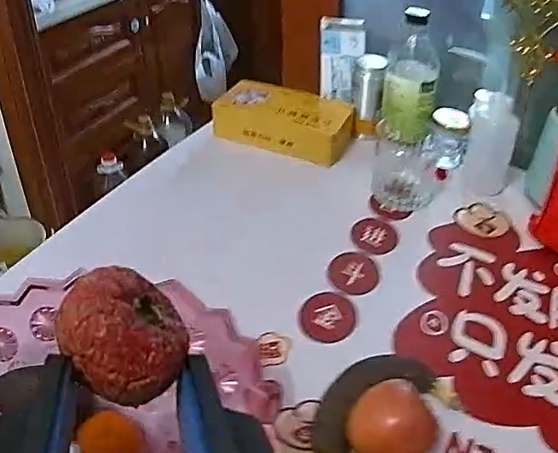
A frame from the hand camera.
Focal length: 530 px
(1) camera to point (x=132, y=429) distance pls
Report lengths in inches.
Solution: roughly 13.4 in
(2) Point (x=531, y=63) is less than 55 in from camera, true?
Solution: yes
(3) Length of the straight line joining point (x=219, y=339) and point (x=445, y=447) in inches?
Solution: roughly 8.3 in
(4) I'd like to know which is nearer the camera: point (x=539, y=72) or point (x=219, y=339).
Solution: point (x=219, y=339)
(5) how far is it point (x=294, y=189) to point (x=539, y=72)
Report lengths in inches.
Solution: roughly 16.0 in
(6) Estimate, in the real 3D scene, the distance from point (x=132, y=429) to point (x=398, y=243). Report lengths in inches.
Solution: roughly 14.0 in
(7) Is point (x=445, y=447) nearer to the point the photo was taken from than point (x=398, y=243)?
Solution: yes
